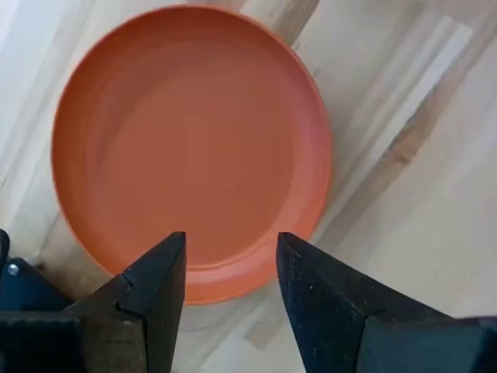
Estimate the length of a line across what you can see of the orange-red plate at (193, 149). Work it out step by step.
True size: about 19.6 cm
Edge pixels: (61, 99), (323, 202)
Apparent size = sqrt((323 - 61)^2 + (202 - 99)^2) = 282 px
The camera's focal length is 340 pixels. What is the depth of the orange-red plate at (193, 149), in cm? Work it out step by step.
Depth = focal length * true size / apparent size = 340 * 19.6 / 282 = 23.6 cm
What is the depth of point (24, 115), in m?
0.295
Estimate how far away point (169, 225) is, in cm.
25.8
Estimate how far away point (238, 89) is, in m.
0.232
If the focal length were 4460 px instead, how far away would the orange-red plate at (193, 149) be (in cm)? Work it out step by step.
Depth = focal length * true size / apparent size = 4460 * 19.6 / 282 = 310.0 cm
